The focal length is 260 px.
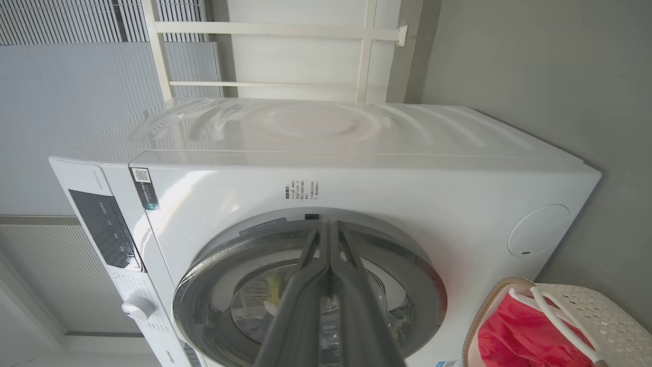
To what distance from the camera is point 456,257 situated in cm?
41.2

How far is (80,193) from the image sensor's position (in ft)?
1.153

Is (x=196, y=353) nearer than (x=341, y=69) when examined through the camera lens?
Yes

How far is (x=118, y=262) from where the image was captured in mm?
413

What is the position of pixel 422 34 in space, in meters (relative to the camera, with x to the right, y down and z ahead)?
(0.323, -0.493, 0.849)

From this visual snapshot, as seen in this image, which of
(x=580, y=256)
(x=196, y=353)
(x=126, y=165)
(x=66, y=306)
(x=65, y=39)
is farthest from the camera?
(x=66, y=306)

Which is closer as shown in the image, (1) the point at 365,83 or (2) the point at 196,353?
(2) the point at 196,353

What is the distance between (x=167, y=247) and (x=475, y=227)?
46.9cm

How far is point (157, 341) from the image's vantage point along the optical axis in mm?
526

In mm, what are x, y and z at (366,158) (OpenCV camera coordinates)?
(58, -33, 355)

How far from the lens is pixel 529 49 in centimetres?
50.2

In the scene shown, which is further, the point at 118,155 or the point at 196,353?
the point at 196,353

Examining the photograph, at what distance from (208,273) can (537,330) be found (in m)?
0.473

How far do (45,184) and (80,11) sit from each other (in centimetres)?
86.6

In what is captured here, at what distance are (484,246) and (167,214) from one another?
47.8 centimetres

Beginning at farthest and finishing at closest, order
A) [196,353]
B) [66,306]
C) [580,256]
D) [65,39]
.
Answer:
[66,306] → [65,39] → [196,353] → [580,256]

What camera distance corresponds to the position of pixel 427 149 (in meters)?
0.394

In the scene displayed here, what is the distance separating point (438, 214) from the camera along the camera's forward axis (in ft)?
1.207

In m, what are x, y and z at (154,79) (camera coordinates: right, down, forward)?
(-0.673, -0.412, 0.998)

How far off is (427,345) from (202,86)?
44.46 inches

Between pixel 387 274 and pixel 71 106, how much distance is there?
1.413m

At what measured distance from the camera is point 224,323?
0.448 metres

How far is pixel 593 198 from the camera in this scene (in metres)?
0.376
